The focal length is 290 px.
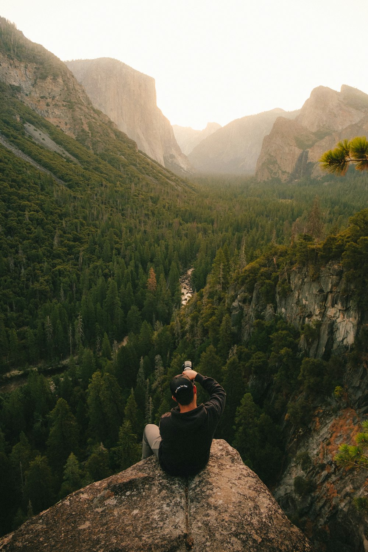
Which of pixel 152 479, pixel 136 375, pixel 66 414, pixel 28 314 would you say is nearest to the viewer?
pixel 152 479

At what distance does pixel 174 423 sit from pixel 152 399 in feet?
135

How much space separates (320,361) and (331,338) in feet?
8.94

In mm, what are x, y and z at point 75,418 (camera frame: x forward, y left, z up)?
(40031, 15233, -19924)

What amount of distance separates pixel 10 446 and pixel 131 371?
19.9 metres

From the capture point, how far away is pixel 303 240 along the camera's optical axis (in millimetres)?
41688

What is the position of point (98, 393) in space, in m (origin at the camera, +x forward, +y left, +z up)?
(40.97, 12.32, -16.91)

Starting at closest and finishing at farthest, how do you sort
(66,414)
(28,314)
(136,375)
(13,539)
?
(13,539), (66,414), (136,375), (28,314)

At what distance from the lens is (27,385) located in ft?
160

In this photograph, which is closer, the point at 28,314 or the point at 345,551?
the point at 345,551

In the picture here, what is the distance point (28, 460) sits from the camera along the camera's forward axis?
3475cm

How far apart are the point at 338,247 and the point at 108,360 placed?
4303 cm

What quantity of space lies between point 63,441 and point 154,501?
38879 mm

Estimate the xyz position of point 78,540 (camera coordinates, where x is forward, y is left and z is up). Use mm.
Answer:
(4664, 1715, -4321)

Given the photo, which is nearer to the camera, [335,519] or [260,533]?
[260,533]

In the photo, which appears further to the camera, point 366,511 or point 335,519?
point 335,519

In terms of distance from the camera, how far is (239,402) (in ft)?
116

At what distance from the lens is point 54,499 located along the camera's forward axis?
31656mm

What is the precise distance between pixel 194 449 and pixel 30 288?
81.9 m

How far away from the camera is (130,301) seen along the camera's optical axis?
7431 centimetres

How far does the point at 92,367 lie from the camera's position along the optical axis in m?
50.8

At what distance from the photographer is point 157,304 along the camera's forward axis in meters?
73.9

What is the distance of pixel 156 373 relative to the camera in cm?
4697
